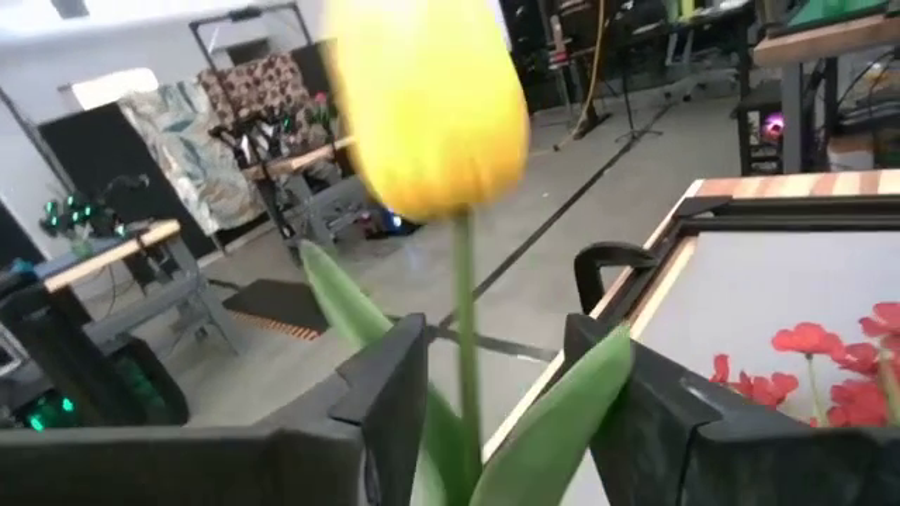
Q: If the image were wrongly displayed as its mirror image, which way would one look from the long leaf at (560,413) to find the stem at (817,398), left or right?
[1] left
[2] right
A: 1
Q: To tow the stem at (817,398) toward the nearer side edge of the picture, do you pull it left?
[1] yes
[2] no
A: 2
